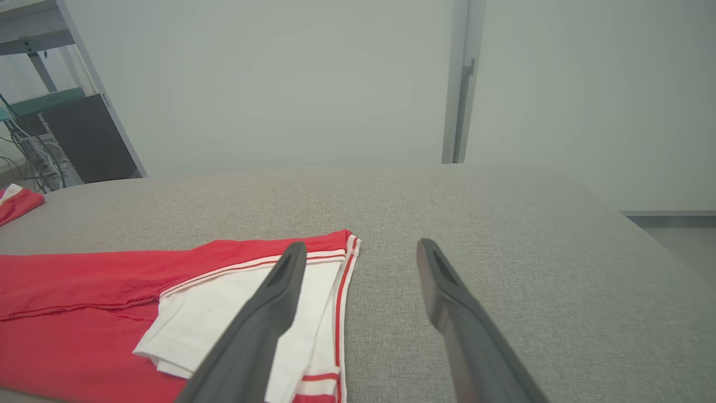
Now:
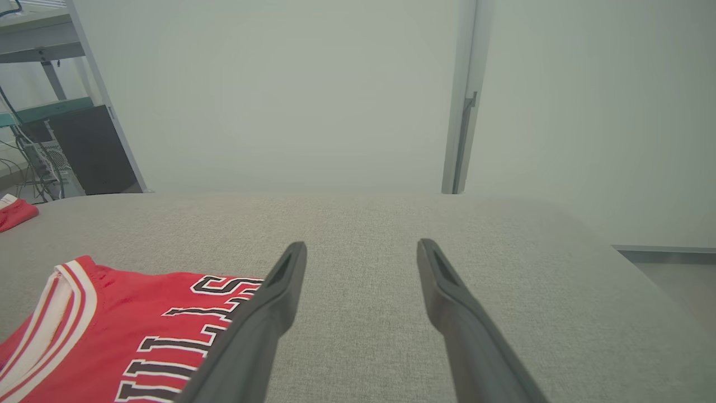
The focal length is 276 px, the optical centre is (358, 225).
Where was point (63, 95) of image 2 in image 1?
[53, 87]
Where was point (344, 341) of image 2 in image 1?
[355, 297]
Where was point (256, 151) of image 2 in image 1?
[254, 132]
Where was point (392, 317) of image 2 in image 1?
[400, 274]
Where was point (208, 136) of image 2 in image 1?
[205, 118]
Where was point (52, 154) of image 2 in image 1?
[49, 147]
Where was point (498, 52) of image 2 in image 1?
[495, 16]
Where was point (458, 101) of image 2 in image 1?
[456, 69]
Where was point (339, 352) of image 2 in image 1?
[351, 307]
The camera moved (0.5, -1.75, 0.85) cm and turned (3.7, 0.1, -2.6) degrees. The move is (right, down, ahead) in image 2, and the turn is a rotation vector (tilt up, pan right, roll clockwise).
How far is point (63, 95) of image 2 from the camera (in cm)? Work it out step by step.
Match in image 1: (53, 87)
Lens distortion: too large to triangulate
Estimated depth ≈ 144.5 cm
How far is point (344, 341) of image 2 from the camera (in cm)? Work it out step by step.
Match in image 1: (355, 297)
Lens distortion: small
Without the rotation = (355, 297) rotated by (-3.7, -0.1, 2.6) degrees = (351, 316)
Disparity in y = 316 - 341 = -25 px
Pixels from centre = 316 - 225 = 91 px
Depth = (focal length * move down - pixels from centre * move ahead) / disparity = (276 * (-1.75) - 91 * 0.85) / (-25) = (-483 - 77.35) / (-25) = -560.35 / (-25) = 22.4 cm
